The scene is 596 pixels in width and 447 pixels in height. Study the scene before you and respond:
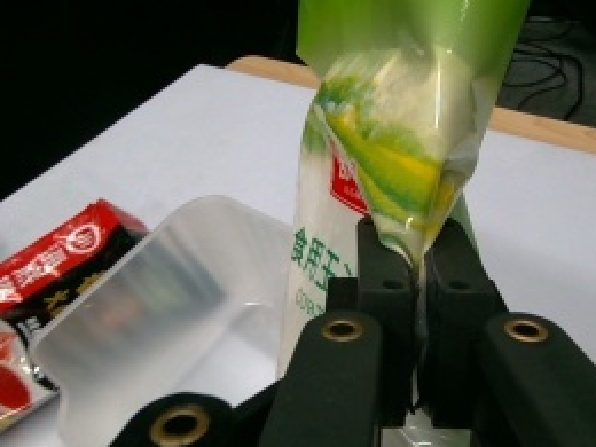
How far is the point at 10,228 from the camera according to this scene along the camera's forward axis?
505mm

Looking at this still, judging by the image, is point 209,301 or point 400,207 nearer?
point 400,207

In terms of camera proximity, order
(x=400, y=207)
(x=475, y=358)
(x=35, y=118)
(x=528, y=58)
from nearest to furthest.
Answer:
(x=475, y=358) < (x=400, y=207) < (x=35, y=118) < (x=528, y=58)

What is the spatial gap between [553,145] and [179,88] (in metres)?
0.428

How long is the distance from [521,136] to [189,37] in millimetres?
1210

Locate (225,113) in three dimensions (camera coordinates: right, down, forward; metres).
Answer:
(-0.074, -0.117, 0.545)

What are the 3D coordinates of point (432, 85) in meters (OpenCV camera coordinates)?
(0.025, -0.025, 0.090)

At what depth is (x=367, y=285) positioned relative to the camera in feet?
0.273

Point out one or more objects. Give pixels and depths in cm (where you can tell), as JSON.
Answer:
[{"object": "green-and-white bag", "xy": [393, 140], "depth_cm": 9.5}, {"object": "clear plastic tub", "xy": [152, 303]}]

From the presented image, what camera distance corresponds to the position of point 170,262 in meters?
0.304

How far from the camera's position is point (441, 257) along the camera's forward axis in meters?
0.088

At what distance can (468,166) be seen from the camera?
93 mm

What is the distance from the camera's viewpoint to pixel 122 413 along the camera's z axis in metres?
0.313

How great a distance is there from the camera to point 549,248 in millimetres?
312

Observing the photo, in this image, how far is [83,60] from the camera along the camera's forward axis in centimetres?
123.7

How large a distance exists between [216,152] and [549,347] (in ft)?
1.497

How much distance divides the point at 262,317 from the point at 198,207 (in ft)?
0.297
